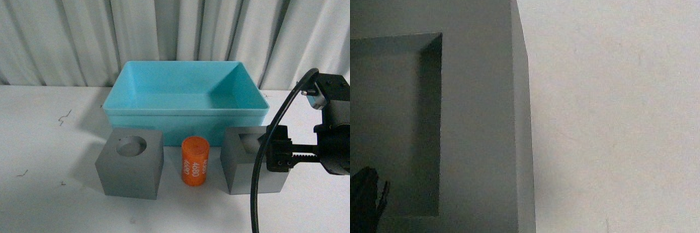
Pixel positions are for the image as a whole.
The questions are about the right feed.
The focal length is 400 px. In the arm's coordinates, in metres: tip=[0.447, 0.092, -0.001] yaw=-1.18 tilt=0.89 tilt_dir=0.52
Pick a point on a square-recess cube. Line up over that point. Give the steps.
Square-recess cube: at (472, 87)
Where the gripper would land: (525, 172)
Offset right in the image: about -0.014 m
Offset up in the image: about 0.023 m
Image right, in the arm's axes = (cos(yaw), sin(yaw)) = (cos(-1.18), sin(-1.18)) = (0.381, -0.925)
Image up, in the arm's axes = (-sin(yaw), cos(yaw)) = (0.925, 0.381)
Move = offset right * image right + offset up * image up = -0.014 * (0.381, -0.925) + 0.023 * (0.925, 0.381) = (0.016, 0.022) m
Goal = tip + move = (0.447, 0.092) + (0.016, 0.022) = (0.463, 0.114) m
Length of the move = sqrt(0.016^2 + 0.022^2) = 0.027 m
Lined up before moving (within 0.02 m)? 0.027 >= 0.02, so no
